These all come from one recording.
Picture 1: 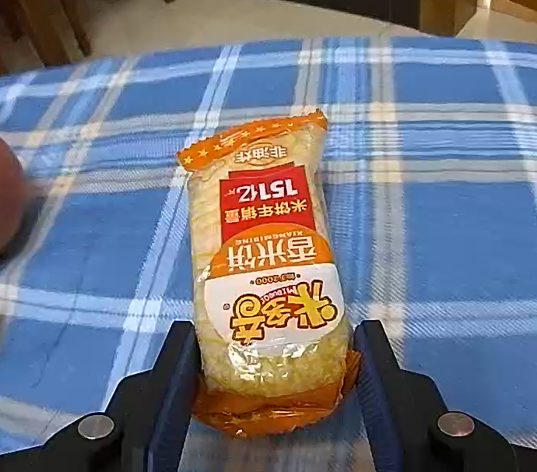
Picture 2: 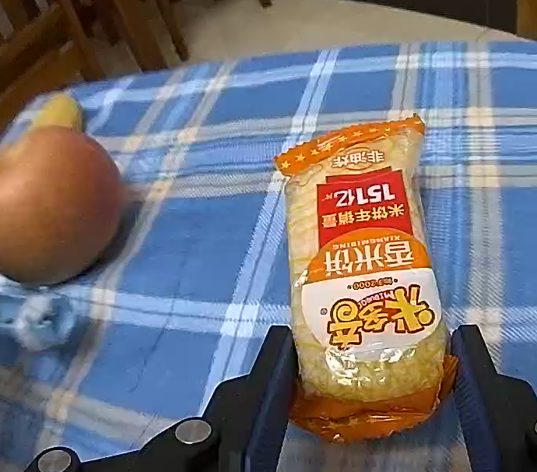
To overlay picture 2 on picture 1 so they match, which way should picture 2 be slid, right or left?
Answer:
Left.
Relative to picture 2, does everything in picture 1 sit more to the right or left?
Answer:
Left.
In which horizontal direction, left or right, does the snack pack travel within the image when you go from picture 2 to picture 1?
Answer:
Left.
